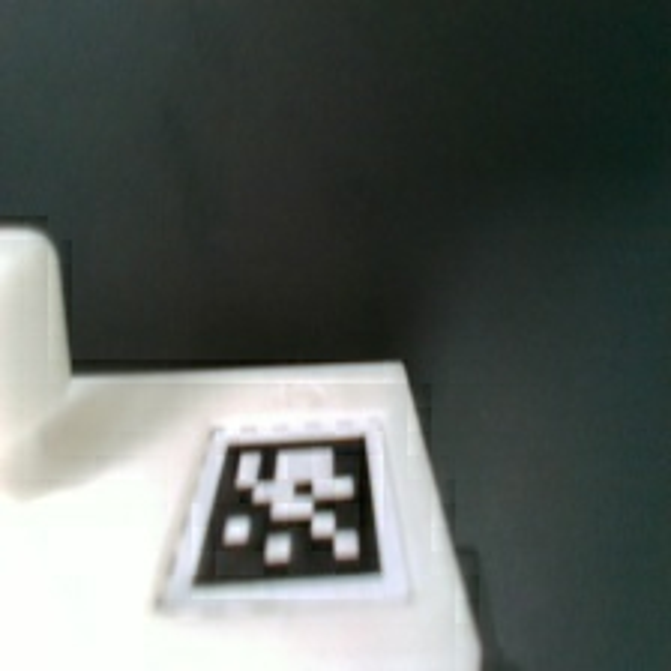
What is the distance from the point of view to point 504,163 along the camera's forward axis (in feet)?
0.309

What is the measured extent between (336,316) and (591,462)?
0.061 metres

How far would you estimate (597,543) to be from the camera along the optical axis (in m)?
0.111

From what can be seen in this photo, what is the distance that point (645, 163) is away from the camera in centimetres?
9.6

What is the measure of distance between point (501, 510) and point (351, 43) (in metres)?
0.066

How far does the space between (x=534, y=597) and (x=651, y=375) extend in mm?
38

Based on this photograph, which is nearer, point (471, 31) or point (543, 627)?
point (471, 31)

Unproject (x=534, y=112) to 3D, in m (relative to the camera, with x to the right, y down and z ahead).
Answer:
(0.038, -0.024, 0.093)

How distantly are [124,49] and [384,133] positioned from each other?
4.9 centimetres

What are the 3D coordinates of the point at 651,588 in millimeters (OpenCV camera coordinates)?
(75, 35, 114)

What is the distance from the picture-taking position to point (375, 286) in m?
0.097

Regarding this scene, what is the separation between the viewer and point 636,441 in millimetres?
107

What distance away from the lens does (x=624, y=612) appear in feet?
0.377

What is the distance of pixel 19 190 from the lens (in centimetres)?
9.0

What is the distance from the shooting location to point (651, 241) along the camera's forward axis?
0.099m

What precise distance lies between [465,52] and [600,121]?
28mm

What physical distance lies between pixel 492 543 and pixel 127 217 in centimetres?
8.8

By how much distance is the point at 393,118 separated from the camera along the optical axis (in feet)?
0.300

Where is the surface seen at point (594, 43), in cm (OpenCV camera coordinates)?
(4.9, -3.1, 9.1)

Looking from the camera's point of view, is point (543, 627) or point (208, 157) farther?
point (543, 627)
